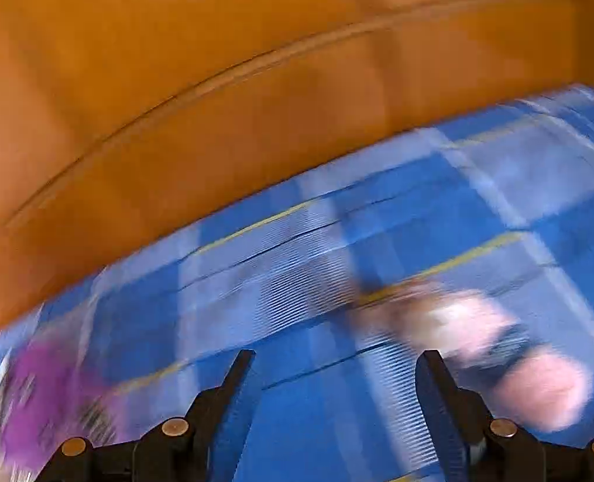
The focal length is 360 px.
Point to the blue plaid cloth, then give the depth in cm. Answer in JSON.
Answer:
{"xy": [323, 415], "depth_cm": 25.0}

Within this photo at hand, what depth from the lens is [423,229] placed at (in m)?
0.34

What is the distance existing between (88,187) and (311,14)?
1.197ft

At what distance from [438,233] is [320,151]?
217 mm

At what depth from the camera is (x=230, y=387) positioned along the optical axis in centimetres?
9.6

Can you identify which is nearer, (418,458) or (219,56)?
(418,458)

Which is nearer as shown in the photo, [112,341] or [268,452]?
[268,452]

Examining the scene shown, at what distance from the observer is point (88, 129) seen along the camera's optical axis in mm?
388

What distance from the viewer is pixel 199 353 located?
0.33 m

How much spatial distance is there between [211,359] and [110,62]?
350mm

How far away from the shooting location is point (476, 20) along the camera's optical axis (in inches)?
14.64

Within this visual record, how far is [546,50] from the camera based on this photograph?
0.40 meters

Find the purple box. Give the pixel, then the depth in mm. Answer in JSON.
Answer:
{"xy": [48, 397], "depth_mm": 366}

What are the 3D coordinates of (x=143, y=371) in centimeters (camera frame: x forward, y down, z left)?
(34.2, 13.6, 16.7)

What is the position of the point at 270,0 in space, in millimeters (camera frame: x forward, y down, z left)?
(337, -270, 37)

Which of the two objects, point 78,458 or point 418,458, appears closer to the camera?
point 78,458

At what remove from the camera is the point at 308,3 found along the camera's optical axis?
1.135 feet

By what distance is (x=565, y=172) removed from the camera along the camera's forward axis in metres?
0.32

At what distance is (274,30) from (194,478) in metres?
0.42
